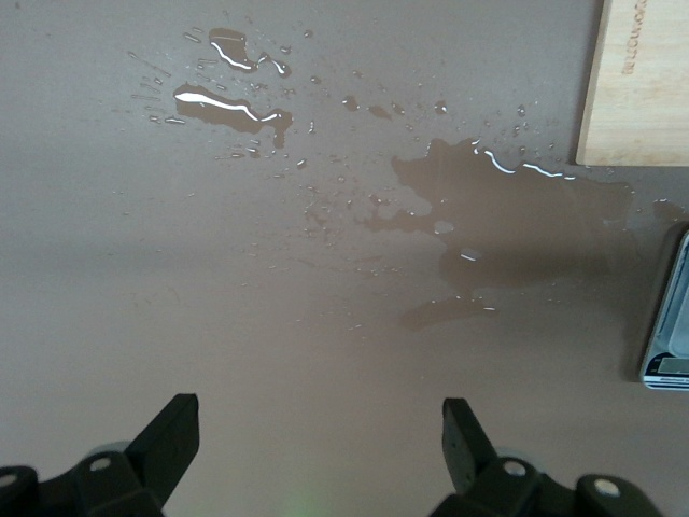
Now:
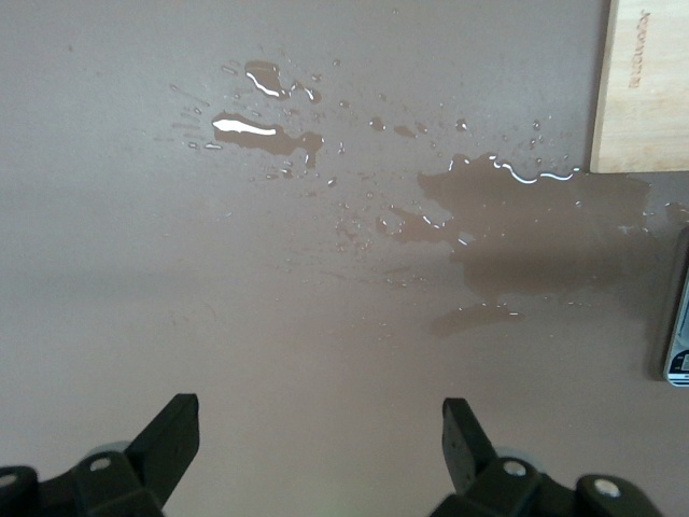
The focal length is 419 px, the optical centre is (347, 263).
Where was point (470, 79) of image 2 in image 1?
[453, 57]
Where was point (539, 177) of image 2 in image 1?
[522, 167]
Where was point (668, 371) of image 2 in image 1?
[644, 373]
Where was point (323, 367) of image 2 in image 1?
[290, 356]
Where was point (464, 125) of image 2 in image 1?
[444, 108]
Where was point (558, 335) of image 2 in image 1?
[534, 332]
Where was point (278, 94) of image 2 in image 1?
[244, 66]
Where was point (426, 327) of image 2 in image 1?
[398, 319]
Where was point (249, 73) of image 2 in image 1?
[213, 42]
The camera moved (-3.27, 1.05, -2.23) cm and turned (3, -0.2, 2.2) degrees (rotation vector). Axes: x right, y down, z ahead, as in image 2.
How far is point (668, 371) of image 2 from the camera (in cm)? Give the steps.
In image 1: (644, 373)
Lens distortion: small
With the camera's turn undone = (644, 373) rotated by (-3, 0.2, -2.2) degrees = (655, 385)
Shift in y = 385 − 371 = 14 px
Pixels from centre = 385 − 263 = 122 px
Depth = (focal length × move down − pixels from centre × move ahead) / shift = (419 × 1.05 − 122 × (-2.23)) / 14 = (439.95 − (-272.06)) / 14 = 712.01 / 14 = 50.9 cm
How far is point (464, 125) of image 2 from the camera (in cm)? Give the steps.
In image 1: (444, 108)
Lens distortion: small
With the camera's turn undone = (444, 108) rotated by (-3, 0.2, -2.2) degrees = (438, 129)
Shift in x = 438 − 464 = -26 px
Pixels from centre = 438 − 347 = 91 px
Depth = (focal length × move right − pixels from centre × move ahead) / shift = (419 × (-3.27) − 91 × (-2.23)) / (-26) = (-1370.13 − (-202.93)) / (-26) = -1167.2 / (-26) = 44.9 cm
